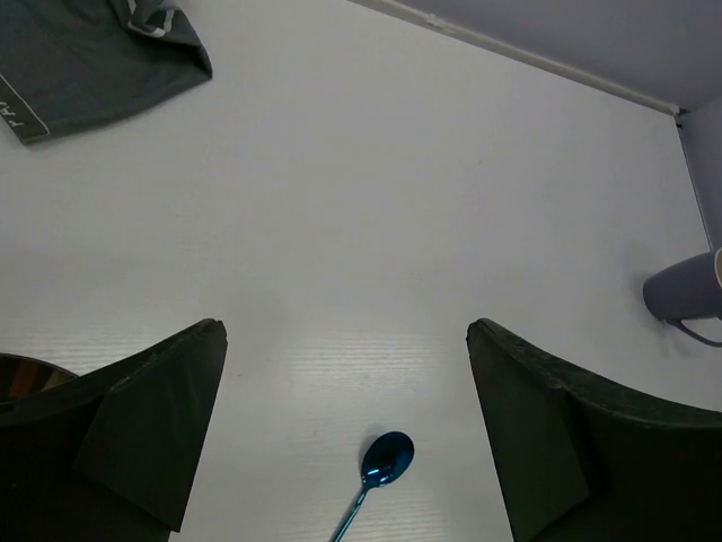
lens-to-pixel x=300, y=519 distance: 14 inches.
distance the grey mug located at x=686, y=289 to pixel x=179, y=253: 23 inches.
the grey mug located at x=686, y=289 camera depth: 22 inches.
pixel x=314, y=129–pixel x=300, y=519 distance: 14 inches.
pixel x=496, y=305 ↔ pixel x=173, y=307 distance: 13 inches.
pixel x=342, y=68 / pixel x=458, y=155 distance: 7 inches.
